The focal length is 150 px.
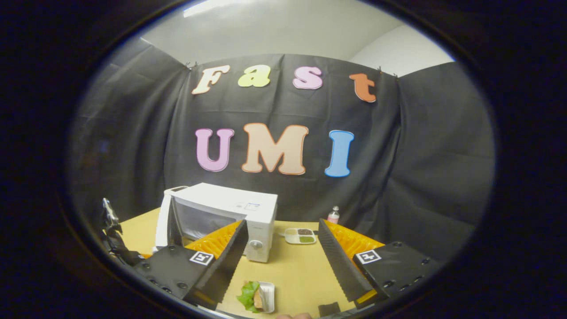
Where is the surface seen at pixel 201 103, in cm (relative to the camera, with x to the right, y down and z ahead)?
(-58.3, -47.5, 78.7)

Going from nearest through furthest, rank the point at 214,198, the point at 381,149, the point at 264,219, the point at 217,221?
the point at 264,219 < the point at 214,198 < the point at 217,221 < the point at 381,149

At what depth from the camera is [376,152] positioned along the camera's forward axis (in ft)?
2.428

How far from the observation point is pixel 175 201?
0.410m

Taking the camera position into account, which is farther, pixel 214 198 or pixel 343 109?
pixel 343 109

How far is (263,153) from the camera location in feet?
2.613

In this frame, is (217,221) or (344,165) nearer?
(217,221)

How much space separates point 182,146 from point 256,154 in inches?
22.13

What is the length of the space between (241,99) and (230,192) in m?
0.636

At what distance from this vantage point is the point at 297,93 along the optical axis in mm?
771

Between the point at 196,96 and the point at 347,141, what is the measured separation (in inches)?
43.73

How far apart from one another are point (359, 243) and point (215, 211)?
453 mm

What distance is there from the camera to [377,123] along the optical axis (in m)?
0.736

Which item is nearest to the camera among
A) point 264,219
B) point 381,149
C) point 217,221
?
point 264,219

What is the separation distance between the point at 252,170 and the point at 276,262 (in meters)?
0.572

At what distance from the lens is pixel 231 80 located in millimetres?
776

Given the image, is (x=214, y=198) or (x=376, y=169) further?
(x=376, y=169)

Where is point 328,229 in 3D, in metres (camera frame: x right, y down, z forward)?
(0.042, 0.073, 0.119)

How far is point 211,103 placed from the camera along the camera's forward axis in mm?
787

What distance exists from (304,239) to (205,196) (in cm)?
51.8

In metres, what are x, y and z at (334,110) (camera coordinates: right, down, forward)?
(0.302, -0.358, 0.761)

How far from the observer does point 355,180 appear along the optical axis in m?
0.785

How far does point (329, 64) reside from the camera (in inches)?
29.11
